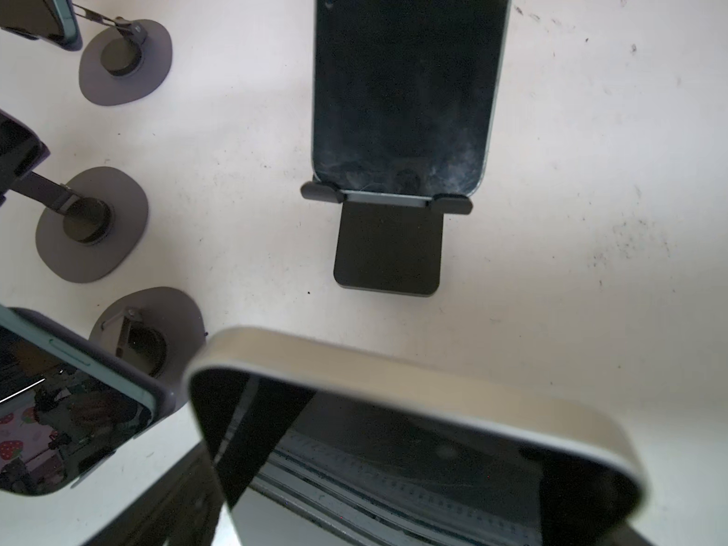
Query: If the picture stays fixed, which way must the frame move to put the dark phone at (31,18) in the centre, left or right?
Result: Left.
Query: Suppose the robot wants the dark phone at (31,18) dead centre in its view. Should it rotate the camera left or right?
Result: Left.
